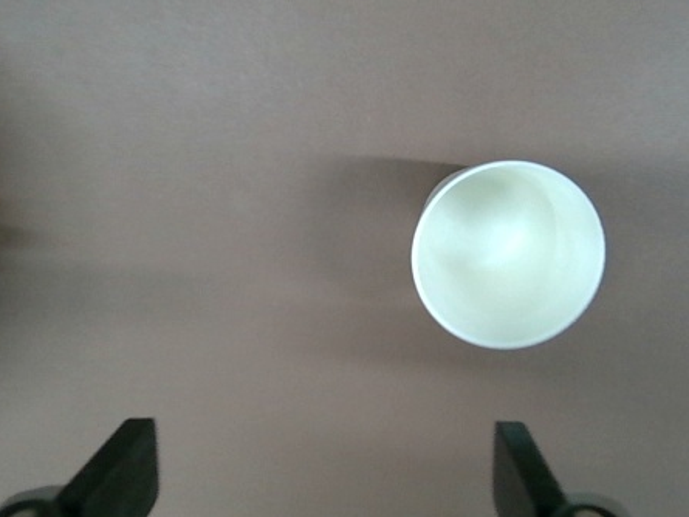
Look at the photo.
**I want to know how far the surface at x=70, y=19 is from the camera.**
About 0.301 m

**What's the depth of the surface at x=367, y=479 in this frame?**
About 0.357 m

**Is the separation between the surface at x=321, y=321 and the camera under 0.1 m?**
Nope

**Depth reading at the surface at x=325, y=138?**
About 0.310 m

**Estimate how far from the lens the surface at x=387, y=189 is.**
About 0.316 m

